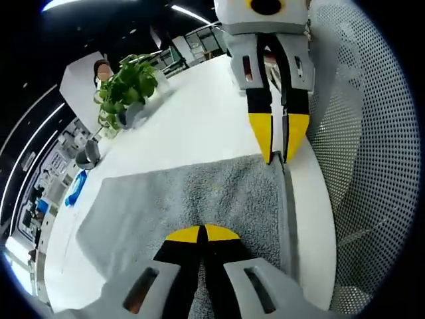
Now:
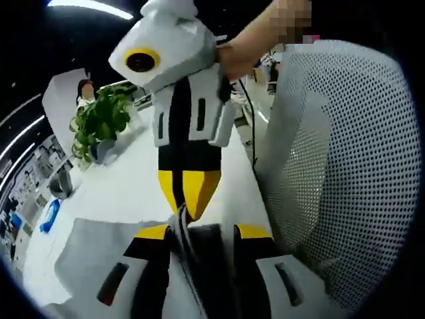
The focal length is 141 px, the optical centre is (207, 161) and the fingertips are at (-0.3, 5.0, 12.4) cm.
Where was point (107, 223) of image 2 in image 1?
[139, 174]
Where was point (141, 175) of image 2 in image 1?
[175, 128]
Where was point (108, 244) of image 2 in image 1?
[141, 195]
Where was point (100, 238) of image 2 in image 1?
[132, 192]
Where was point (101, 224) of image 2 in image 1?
[133, 177]
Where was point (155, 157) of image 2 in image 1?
[192, 113]
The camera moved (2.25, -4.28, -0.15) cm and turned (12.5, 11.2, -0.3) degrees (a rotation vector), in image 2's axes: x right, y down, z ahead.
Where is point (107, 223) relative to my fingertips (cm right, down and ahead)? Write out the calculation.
Match in image 1: (139, 174)
Lens distortion: too large to triangulate
Depth ≈ 19.9 cm
Right of the camera ≈ -19.1 cm
Down from the camera ≈ 11.8 cm
Offset = (right, down, depth) − fingertips = (-19.1, 11.8, 19.9) − (-0.3, 5.0, 12.4) = (-18.8, 6.8, 7.5) cm
Is that point where the fingertips would close? no
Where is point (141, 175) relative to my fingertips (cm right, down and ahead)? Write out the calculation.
Match in image 1: (175, 128)
Lens distortion: too large to triangulate
Depth ≈ 30.2 cm
Right of the camera ≈ -15.4 cm
Down from the camera ≈ 3.1 cm
Offset = (right, down, depth) − fingertips = (-15.4, 3.1, 30.2) − (-0.3, 5.0, 12.4) = (-15.1, -1.9, 17.8) cm
Is that point where the fingertips would close? no
